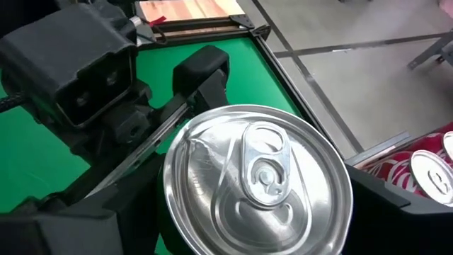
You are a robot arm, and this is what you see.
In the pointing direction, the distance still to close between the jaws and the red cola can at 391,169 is 10 cm.
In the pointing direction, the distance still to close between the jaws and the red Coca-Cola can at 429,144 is 13 cm.
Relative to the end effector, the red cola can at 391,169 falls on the right.
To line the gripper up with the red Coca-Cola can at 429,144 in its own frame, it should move 22 cm to the right and 5 cm down.
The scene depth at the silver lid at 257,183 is 6 cm.
